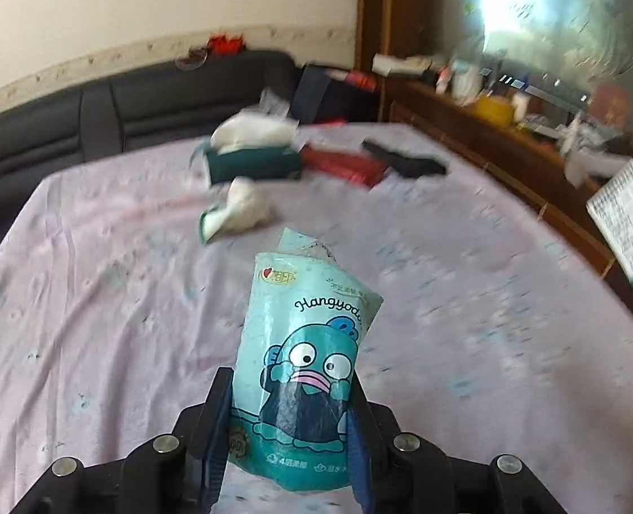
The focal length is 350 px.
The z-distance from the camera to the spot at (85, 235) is 41.9cm.
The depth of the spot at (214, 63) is 131.6cm.
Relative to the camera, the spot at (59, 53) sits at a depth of 110.6cm.
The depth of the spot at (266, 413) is 9.1cm.
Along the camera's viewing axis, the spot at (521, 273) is 41.0cm out.
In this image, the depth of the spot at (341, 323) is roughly 10.1cm.
